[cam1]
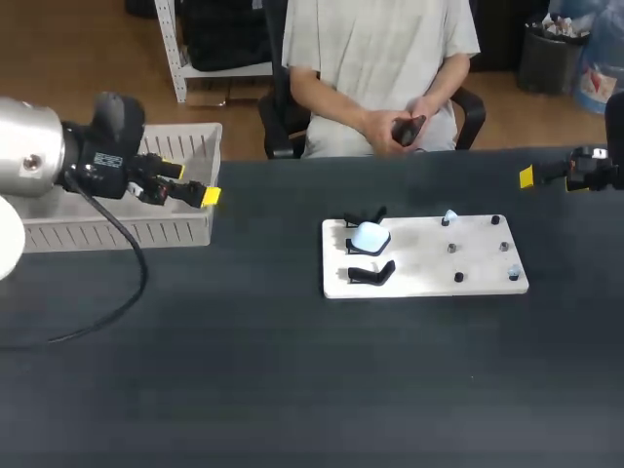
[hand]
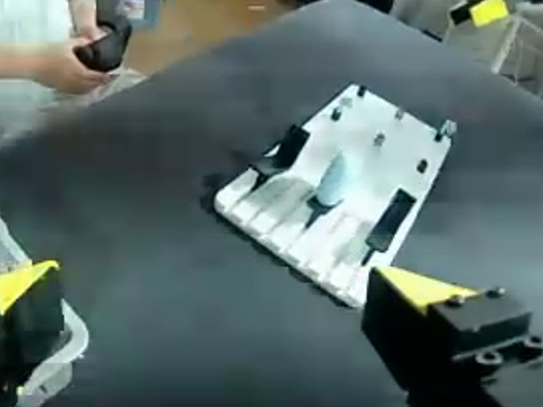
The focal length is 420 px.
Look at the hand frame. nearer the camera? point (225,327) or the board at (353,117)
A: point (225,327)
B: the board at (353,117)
A

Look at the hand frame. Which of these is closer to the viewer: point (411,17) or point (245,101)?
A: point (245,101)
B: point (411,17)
A

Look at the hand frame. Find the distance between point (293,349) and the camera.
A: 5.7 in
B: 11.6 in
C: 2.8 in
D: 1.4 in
B

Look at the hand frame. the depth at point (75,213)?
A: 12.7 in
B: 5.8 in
A

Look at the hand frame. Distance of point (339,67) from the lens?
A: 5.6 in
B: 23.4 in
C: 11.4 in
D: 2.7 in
B

